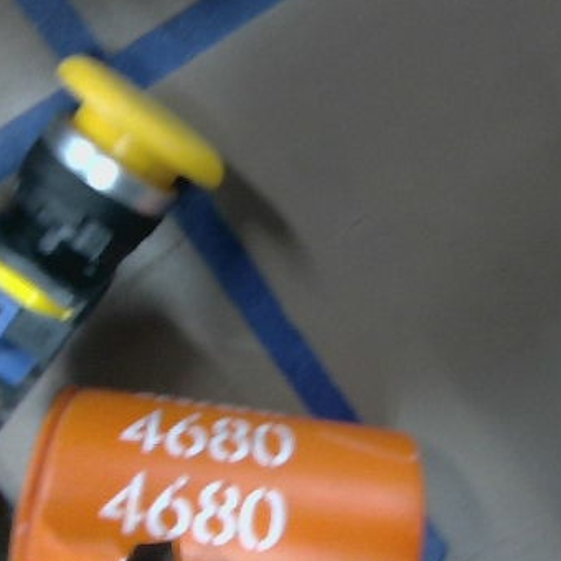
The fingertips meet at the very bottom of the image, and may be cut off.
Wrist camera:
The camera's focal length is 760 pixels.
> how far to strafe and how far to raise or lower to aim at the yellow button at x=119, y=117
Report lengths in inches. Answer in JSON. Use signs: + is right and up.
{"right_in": -2.1, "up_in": 3.5}
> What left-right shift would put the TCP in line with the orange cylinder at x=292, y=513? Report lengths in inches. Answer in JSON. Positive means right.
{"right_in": -0.9}
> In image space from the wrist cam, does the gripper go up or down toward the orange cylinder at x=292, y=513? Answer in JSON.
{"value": "up"}
